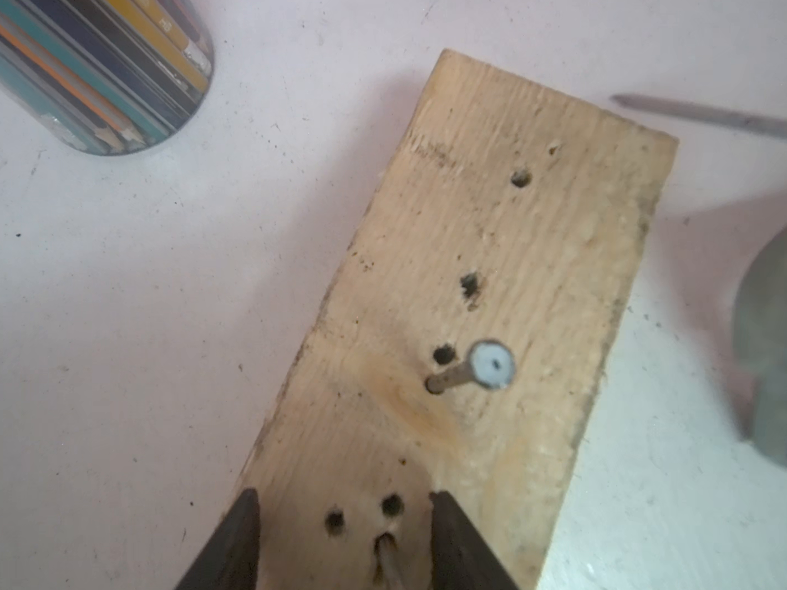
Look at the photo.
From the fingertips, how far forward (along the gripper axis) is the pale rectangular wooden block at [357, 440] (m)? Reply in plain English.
Still 0.013m.
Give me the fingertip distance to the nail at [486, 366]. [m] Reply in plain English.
I'd put it at 0.058m.
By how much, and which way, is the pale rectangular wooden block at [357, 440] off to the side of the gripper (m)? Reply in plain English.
It comes to 0.004m to the right.
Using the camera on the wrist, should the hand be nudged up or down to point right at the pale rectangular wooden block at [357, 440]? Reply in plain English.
Up, as the camera sees it.
